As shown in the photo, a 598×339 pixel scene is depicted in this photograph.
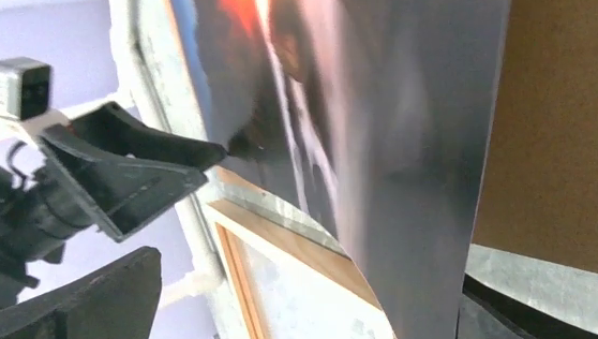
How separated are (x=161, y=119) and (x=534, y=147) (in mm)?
610

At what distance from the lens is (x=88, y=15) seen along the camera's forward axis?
2.869 feet

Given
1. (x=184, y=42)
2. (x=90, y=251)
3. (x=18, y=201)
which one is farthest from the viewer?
(x=90, y=251)

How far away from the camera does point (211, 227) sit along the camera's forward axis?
0.653 m

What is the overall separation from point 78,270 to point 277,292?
0.600 m

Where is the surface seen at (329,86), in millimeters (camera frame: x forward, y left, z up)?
(216, -14, 38)

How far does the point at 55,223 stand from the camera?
39.1cm

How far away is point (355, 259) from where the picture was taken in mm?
229

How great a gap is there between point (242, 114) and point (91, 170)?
0.122m

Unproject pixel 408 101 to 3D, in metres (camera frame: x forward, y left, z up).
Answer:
(0.164, -0.038, 0.024)

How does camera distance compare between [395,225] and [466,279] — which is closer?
[466,279]

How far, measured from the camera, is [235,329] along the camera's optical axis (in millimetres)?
748

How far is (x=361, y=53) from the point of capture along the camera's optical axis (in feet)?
0.610

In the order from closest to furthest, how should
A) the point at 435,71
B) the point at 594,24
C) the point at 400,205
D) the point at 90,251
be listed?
the point at 594,24
the point at 435,71
the point at 400,205
the point at 90,251

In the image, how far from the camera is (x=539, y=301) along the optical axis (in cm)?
14.9

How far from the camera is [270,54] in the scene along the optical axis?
27.1 centimetres

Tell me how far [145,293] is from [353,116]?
0.114 metres

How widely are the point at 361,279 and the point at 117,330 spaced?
0.495 ft

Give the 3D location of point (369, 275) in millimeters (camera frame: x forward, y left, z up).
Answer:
(215, -33, -50)

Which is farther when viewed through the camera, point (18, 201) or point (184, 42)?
point (184, 42)

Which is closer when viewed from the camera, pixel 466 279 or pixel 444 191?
pixel 466 279

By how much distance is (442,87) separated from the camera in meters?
0.148

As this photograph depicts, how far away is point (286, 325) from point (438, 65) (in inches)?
13.87
